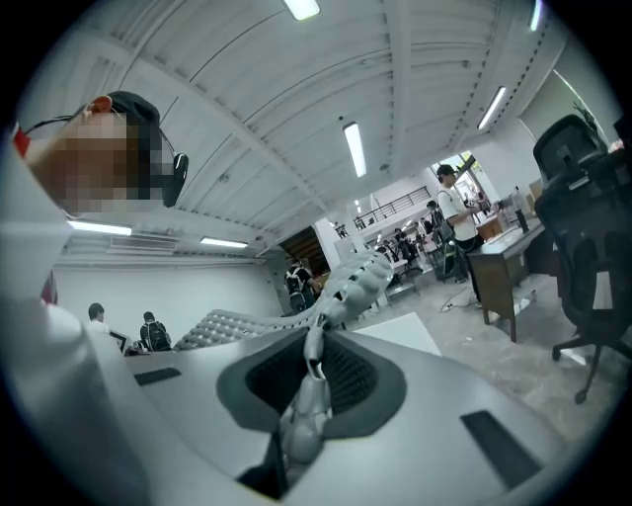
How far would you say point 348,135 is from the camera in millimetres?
1756

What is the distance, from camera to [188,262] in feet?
9.411

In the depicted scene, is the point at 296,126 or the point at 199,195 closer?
the point at 296,126

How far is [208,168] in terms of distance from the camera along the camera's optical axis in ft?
5.394

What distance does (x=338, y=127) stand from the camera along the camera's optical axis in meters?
1.912

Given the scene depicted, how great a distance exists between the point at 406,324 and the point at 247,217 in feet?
11.745

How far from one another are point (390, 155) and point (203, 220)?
429.3 centimetres

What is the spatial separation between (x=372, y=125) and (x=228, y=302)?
5297mm

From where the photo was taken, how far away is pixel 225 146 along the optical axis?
1.490m

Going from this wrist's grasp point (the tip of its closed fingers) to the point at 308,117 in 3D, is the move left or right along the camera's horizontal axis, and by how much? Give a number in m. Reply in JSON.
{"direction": "left", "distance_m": 0.121}

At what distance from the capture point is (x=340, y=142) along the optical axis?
2248mm

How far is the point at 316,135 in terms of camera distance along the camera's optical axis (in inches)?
76.53

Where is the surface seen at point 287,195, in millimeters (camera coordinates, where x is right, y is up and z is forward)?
(-679, 1335, 3172)

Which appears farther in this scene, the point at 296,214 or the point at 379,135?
the point at 296,214

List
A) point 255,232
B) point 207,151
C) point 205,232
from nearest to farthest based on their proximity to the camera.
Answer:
point 207,151 < point 205,232 < point 255,232

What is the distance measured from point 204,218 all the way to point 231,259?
1.897 m

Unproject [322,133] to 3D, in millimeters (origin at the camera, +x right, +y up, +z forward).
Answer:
(67, 1880, 1946)

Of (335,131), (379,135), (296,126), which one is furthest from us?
(379,135)

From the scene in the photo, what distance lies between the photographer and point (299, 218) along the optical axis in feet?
13.466

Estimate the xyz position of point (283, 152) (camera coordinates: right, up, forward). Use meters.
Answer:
(-0.535, 1.596, 2.034)

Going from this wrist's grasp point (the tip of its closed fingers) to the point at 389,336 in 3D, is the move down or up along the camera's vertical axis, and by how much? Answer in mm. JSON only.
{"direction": "down", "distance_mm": 395}

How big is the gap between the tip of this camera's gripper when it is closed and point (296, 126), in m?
2.405

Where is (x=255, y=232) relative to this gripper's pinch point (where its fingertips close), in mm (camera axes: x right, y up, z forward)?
(-1710, 651, 3757)

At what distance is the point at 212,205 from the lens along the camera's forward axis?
92.22 inches

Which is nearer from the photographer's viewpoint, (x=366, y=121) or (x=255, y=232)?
(x=366, y=121)

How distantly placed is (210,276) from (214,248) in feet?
2.573

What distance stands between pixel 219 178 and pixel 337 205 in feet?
8.923
